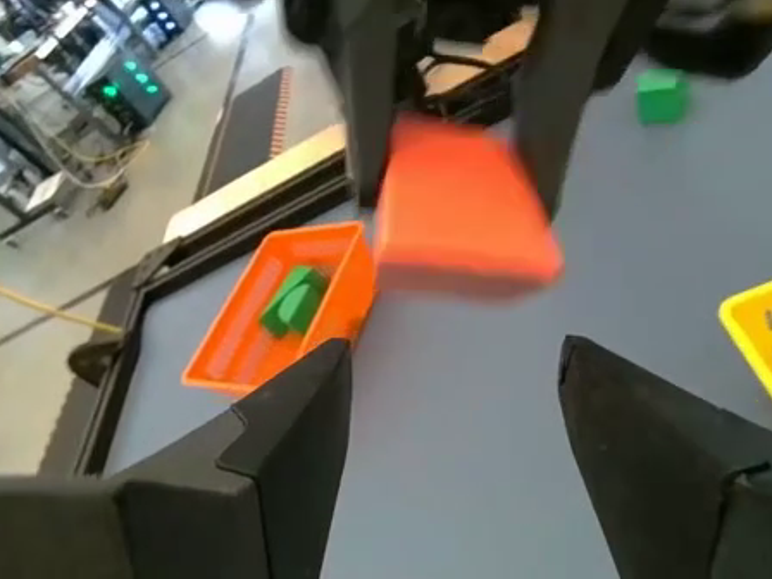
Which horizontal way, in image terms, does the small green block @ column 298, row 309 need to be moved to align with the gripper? right
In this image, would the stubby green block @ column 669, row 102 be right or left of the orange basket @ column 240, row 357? right
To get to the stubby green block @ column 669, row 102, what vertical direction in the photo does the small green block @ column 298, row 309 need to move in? up
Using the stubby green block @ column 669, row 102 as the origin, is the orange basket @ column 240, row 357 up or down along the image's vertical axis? down
